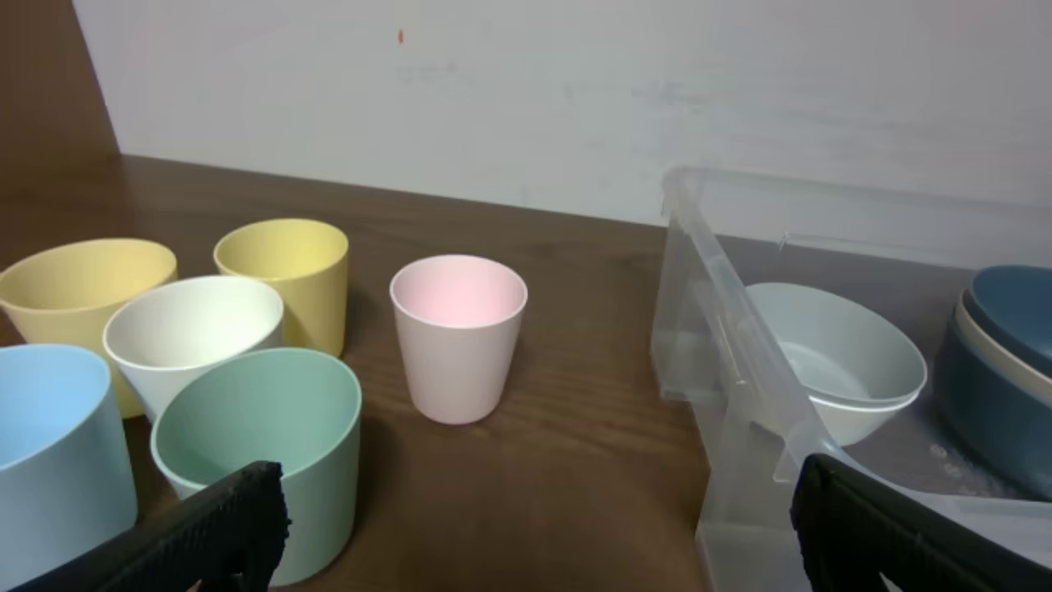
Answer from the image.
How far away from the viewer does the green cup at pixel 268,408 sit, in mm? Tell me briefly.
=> From the viewpoint of this photo, the green cup at pixel 268,408 is 254 mm away.
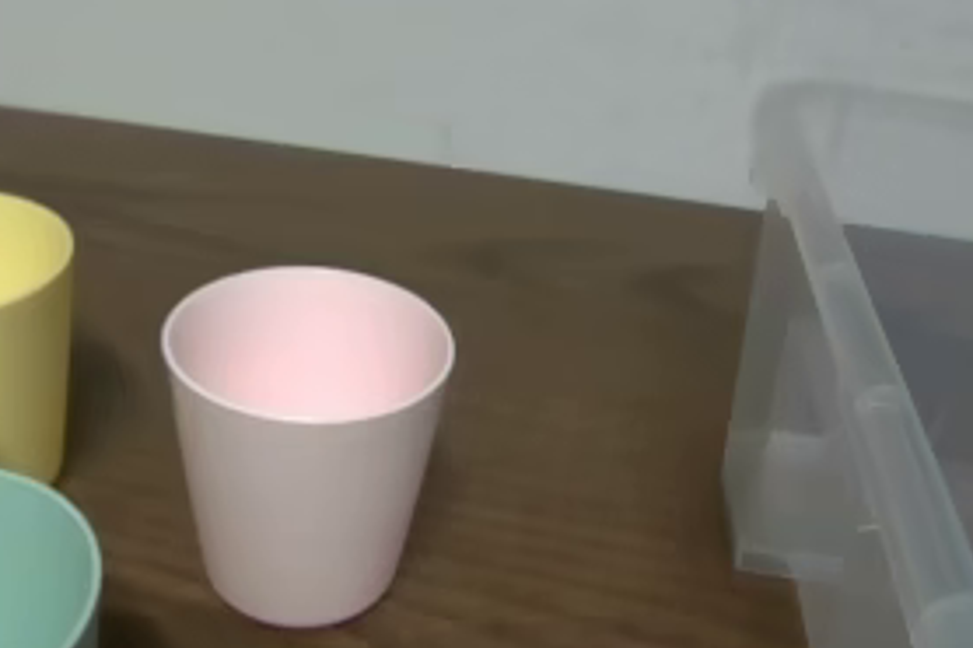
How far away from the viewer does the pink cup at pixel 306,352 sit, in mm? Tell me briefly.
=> From the viewpoint of this photo, the pink cup at pixel 306,352 is 343 mm away.
